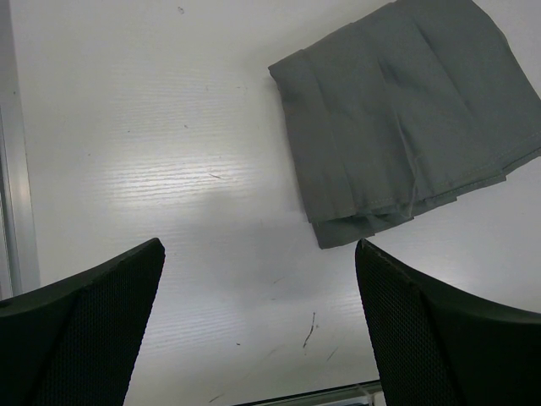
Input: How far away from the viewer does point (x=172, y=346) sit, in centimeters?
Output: 33.8 cm
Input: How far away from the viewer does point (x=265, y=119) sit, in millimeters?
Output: 347 mm
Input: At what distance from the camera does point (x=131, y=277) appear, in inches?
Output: 4.5 in
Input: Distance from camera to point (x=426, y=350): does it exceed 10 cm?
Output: no
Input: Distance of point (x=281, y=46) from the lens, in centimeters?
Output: 34.7 cm
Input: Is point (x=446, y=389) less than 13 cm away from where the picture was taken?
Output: yes
